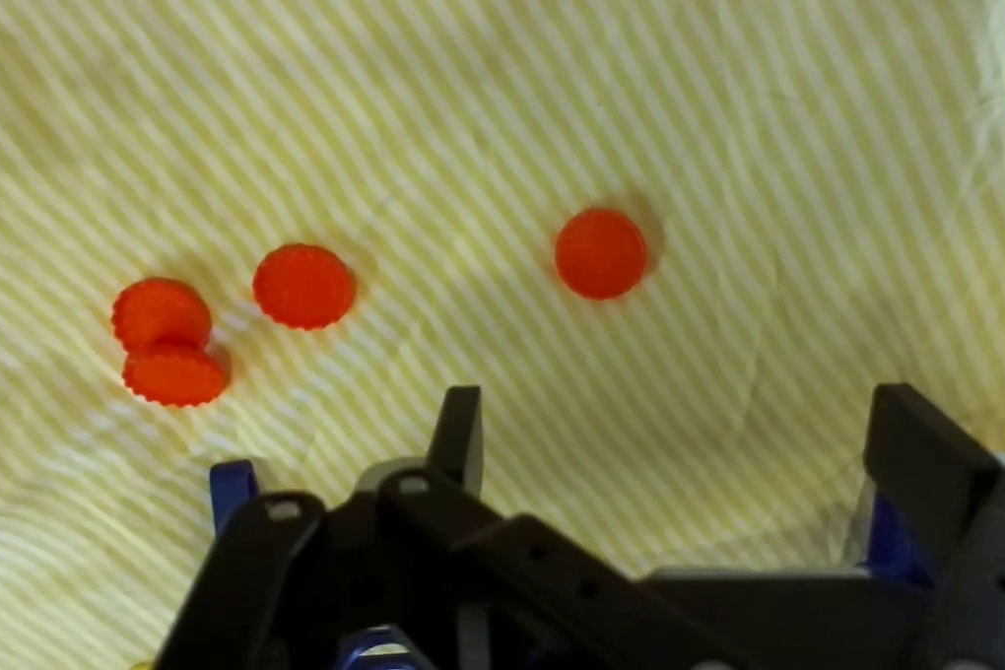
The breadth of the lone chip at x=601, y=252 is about 3.2 cm.
